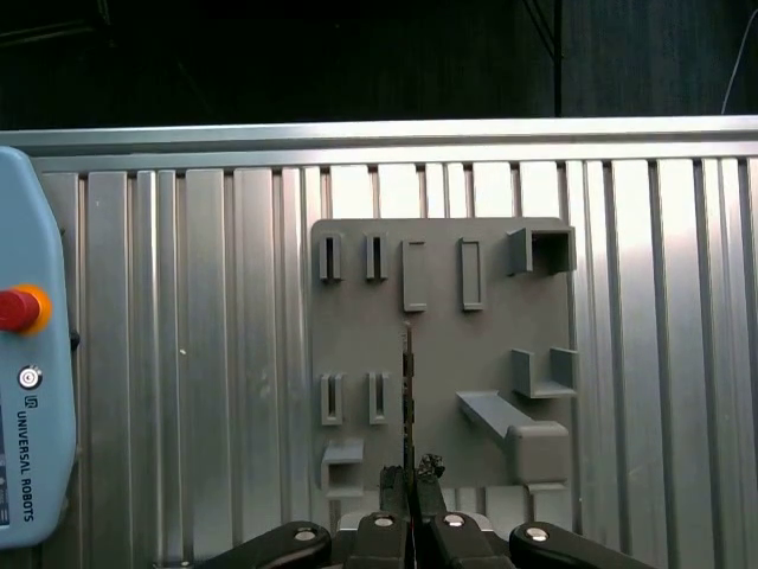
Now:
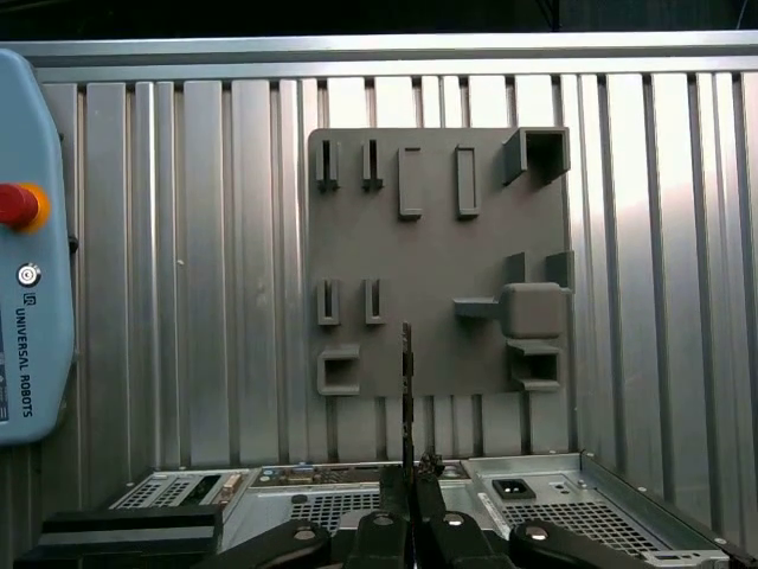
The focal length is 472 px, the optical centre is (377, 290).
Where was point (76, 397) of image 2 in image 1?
[78, 491]
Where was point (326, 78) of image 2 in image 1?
[329, 166]
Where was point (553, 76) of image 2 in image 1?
[558, 162]
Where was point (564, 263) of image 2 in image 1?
[569, 362]
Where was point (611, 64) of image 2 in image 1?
[617, 150]
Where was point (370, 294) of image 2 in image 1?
[373, 391]
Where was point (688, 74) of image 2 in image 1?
[694, 159]
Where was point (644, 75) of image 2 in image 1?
[650, 161]
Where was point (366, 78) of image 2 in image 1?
[369, 166]
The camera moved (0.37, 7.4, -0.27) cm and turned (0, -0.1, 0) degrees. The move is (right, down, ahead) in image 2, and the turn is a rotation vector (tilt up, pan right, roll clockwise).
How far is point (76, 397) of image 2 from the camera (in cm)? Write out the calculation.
Same point in image 1: (78, 491)
Lens distortion: small
Without the rotation = (78, 491) rotated by (0, 0.1, 0) degrees = (79, 491)
Parallax in y = 491 - 397 = 94 px
Pixels from centre = 491 - 290 = 201 px
Depth = (focal length * move down - pixels from centre * move ahead) / parallax = (472 * 7.4 - 201 * (-0.27)) / 94 = (3492.8 - (-54.27)) / 94 = 3547.07 / 94 = 37.7 cm
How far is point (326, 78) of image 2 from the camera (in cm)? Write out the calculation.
Same point in image 1: (329, 166)
Lens distortion: small
Without the rotation = (329, 166) rotated by (0, 0.1, 0) degrees = (330, 166)
Parallax in y = 166 - 78 = 88 px
Pixels from centre = 166 - 290 = -124 px
Depth = (focal length * move down - pixels from centre * move ahead) / parallax = (472 * 7.4 - (-124) * (-0.27)) / 88 = (3492.8 - 33.48) / 88 = 3459.32 / 88 = 39.3 cm
